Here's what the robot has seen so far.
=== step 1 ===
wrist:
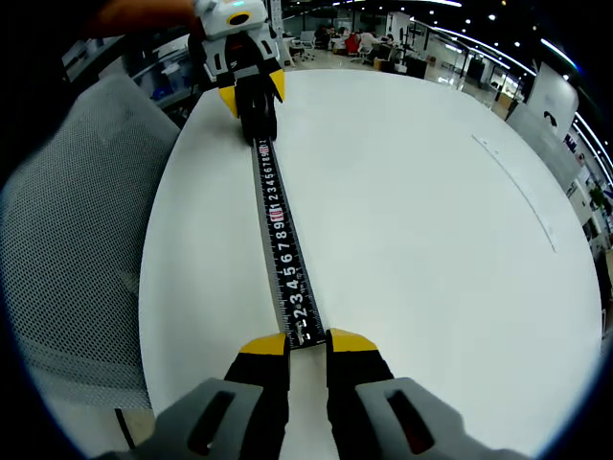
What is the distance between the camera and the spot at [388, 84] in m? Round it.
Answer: about 0.41 meters
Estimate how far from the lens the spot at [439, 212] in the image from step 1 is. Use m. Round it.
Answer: about 0.18 meters
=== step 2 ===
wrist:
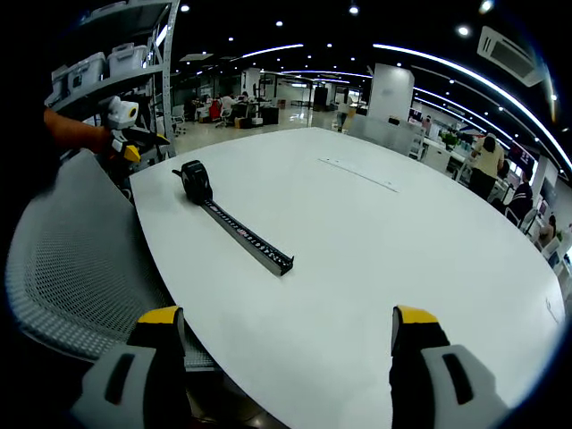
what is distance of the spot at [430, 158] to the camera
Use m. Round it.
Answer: about 2.14 meters
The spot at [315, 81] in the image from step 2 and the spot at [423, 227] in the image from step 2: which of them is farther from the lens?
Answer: the spot at [315, 81] in the image from step 2
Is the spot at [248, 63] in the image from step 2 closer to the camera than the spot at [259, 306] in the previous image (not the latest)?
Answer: nope
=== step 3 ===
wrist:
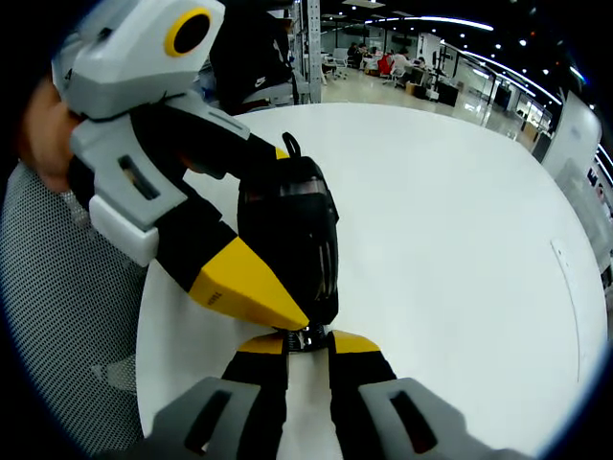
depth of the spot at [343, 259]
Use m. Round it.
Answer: about 0.16 meters
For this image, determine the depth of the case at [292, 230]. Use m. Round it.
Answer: about 0.08 meters
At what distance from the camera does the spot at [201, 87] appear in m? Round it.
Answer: about 0.66 meters
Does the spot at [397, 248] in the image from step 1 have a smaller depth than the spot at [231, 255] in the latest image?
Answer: nope
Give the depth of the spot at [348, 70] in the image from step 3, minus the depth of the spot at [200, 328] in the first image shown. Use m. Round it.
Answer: 3.74 meters
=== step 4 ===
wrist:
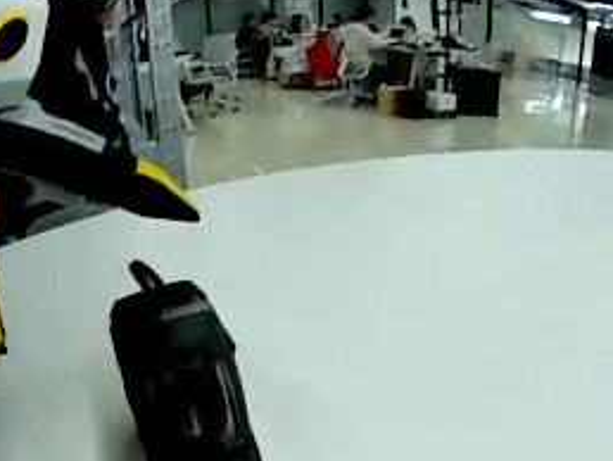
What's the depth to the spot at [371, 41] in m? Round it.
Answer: about 4.72 meters
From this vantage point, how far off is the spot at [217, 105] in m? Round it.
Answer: about 4.93 meters
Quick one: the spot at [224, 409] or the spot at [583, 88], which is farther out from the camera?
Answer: the spot at [583, 88]
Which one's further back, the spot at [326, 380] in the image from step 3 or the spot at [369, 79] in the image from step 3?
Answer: the spot at [369, 79] in the image from step 3
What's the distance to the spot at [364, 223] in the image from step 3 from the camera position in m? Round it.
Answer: about 0.18 meters
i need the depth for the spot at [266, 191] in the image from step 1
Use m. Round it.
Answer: about 0.18 meters
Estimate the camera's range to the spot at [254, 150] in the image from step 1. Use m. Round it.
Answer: about 0.22 meters
